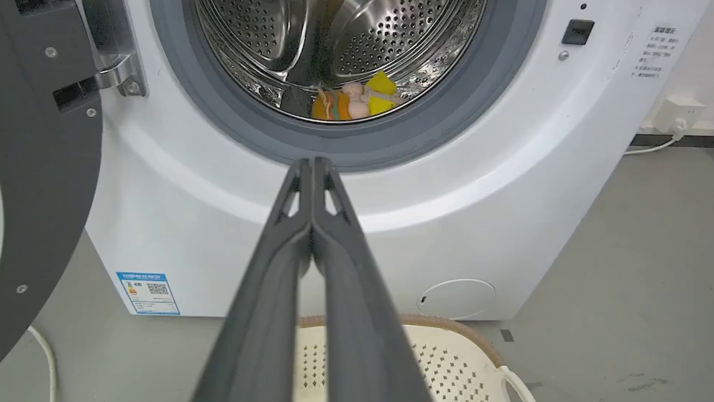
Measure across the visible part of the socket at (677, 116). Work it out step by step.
Actual size ~ 10.8 cm
Opposite edges: (668, 132), (689, 96)
Size in pixels = sqrt((689 - 668)**2 + (132 - 96)**2) = 42 px
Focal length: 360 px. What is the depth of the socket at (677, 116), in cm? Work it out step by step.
Depth = focal length * actual size / size in pixels = 360 * 10.8 / 42 = 92.6 cm
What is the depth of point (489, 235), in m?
0.440
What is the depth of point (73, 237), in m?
0.316
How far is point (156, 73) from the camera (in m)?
0.342
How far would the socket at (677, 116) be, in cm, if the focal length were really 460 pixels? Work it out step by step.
Depth = focal length * actual size / size in pixels = 460 * 10.8 / 42 = 118.3 cm
